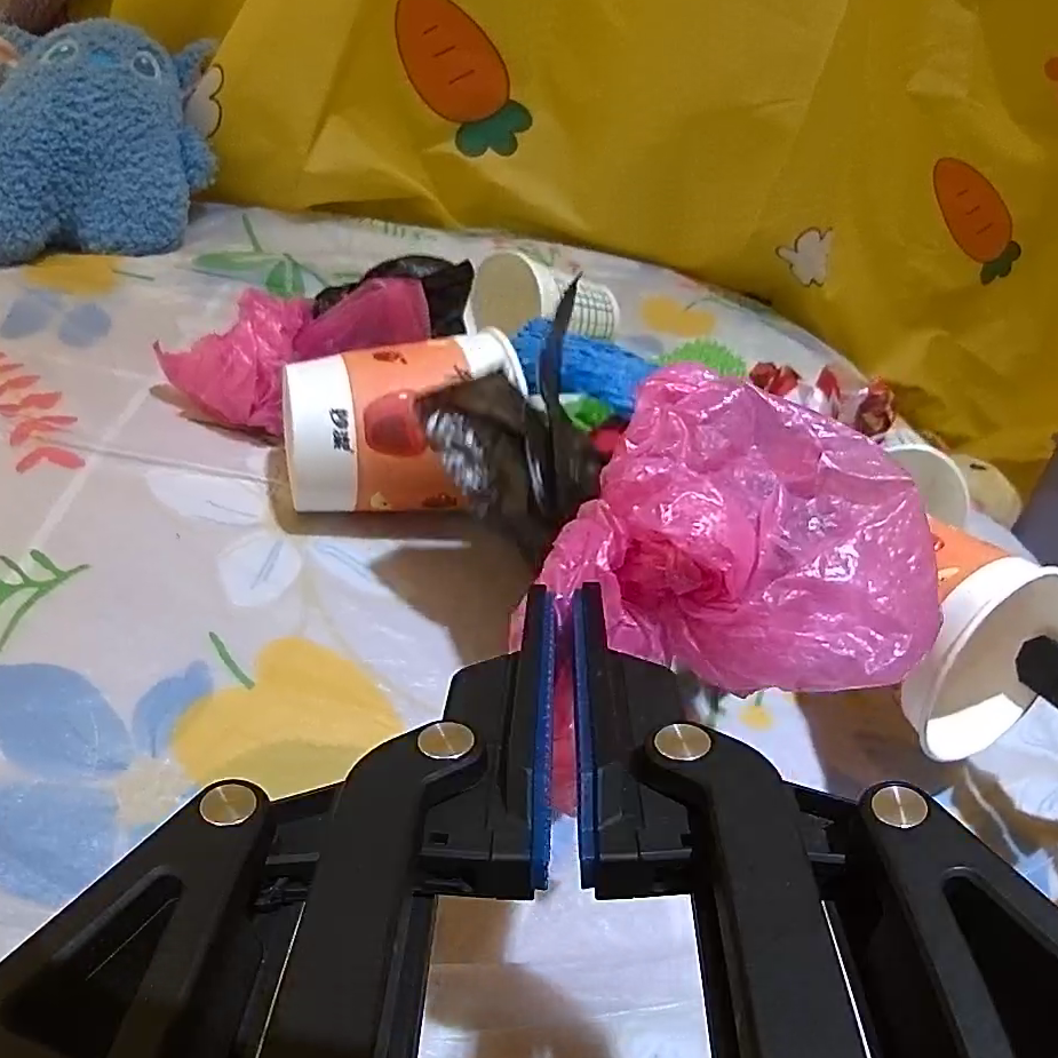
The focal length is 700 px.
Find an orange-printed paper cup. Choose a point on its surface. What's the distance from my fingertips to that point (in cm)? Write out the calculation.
Where the fingertips would meet: at (561, 619), depth ~ 13.1 cm
Orange-printed paper cup: at (358, 448), depth ~ 23.0 cm
Ahead = object depth - fingertip depth = 23.0 - 13.1 = 9.9 cm
Right of the fingertips ~ -6.9 cm
Down from the fingertips ~ -3.1 cm
Straight-line distance = sqrt(ahead**2 + right**2 + down**2) = sqrt(9.9**2 + (-6.9)**2 + (-3.1)**2) = 12.5 cm
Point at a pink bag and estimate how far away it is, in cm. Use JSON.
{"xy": [721, 510], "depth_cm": 13.5}
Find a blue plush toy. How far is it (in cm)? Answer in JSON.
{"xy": [86, 154], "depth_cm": 33.1}
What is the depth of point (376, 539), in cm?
24.7
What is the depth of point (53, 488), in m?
0.204
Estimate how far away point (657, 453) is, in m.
0.141
